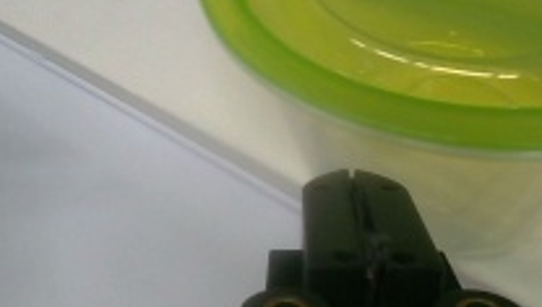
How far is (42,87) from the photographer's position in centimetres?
22.0

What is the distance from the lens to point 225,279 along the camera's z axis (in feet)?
0.511

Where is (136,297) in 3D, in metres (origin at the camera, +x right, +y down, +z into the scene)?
(-0.037, 0.040, 0.156)

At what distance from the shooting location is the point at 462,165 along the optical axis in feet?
0.459

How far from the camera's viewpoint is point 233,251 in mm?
162

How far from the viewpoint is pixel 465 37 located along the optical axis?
17.9 centimetres

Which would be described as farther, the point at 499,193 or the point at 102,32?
the point at 102,32

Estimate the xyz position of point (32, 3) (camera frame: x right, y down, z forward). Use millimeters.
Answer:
(-93, -58, 229)

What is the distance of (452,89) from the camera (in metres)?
0.167

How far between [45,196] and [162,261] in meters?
0.050

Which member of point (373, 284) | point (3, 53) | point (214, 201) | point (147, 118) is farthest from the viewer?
point (3, 53)

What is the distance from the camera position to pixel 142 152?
19.1 centimetres

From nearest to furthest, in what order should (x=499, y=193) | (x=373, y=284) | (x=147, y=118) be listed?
(x=373, y=284) → (x=499, y=193) → (x=147, y=118)

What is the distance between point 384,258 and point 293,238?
0.279 ft

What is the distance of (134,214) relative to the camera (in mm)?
175

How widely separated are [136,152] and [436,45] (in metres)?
0.103

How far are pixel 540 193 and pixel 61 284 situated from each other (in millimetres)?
132

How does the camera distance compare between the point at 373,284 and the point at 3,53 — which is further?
the point at 3,53

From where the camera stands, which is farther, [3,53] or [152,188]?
[3,53]

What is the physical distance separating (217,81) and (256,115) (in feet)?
0.069

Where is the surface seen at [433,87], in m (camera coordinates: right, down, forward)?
(0.049, -0.020, 0.169)

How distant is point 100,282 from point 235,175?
51mm

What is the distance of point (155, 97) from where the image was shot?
18.5 centimetres
